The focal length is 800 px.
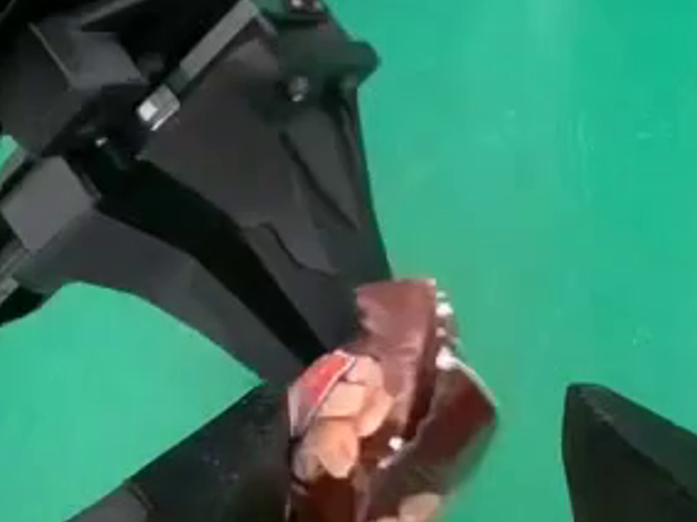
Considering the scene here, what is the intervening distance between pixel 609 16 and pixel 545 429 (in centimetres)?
21.2

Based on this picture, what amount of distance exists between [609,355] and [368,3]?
0.222 m

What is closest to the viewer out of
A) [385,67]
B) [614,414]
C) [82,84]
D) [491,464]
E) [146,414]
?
[614,414]

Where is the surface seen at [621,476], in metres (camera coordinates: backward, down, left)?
(-0.085, 0.023, -0.029)

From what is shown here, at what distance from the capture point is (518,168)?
1.143 ft

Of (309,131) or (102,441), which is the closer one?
(309,131)

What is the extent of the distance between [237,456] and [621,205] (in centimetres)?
28.3

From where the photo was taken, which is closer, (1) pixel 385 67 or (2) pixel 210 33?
(2) pixel 210 33

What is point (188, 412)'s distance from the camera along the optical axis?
1.008 ft

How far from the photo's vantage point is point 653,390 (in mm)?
289

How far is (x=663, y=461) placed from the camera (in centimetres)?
7.9

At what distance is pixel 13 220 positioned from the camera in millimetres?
156

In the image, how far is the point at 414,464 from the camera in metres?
0.101

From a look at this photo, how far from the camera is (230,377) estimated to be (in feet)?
1.025

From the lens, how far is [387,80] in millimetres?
385

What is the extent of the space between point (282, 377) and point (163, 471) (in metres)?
0.085

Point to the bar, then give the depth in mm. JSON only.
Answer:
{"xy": [368, 461], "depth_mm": 98}

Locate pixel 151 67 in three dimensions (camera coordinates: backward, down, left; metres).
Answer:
(-0.151, -0.037, 0.037)
